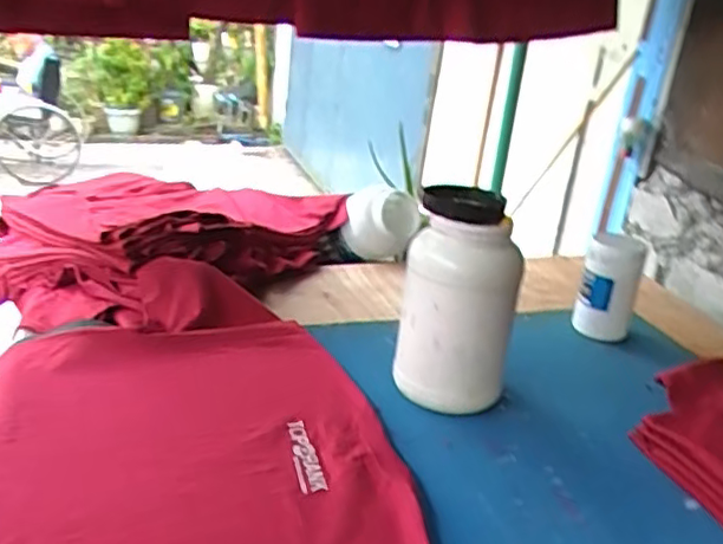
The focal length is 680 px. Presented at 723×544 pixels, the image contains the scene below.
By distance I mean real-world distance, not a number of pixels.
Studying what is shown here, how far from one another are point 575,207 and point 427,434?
1.441m

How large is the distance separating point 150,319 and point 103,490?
380 millimetres

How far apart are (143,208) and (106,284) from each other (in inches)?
14.83

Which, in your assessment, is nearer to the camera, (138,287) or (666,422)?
(666,422)

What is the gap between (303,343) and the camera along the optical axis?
1049 mm

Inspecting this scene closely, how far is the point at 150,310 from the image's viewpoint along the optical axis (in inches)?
41.90

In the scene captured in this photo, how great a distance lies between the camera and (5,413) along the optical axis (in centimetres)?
81.1

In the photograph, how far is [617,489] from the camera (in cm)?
80.5

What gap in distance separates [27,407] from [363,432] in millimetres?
412

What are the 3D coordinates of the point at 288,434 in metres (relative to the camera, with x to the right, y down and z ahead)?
(-0.088, 0.197, 0.827)

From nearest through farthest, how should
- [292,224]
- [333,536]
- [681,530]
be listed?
[333,536], [681,530], [292,224]

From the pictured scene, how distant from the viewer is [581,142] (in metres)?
2.029

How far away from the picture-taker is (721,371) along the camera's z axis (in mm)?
1055

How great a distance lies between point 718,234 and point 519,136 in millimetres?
815

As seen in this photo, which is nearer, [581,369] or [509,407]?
[509,407]

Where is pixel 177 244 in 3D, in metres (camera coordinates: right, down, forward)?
(-0.310, -0.047, 1.154)

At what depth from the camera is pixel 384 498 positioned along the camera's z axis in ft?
2.400

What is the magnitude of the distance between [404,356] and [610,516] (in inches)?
12.46

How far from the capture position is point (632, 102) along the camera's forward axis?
5.848 ft

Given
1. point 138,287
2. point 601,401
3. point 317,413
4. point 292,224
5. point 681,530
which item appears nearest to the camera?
point 681,530

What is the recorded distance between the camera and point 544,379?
3.320 feet

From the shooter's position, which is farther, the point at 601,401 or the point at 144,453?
the point at 601,401

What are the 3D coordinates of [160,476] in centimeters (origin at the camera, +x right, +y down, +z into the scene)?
(-21.8, 22.0, 73.8)
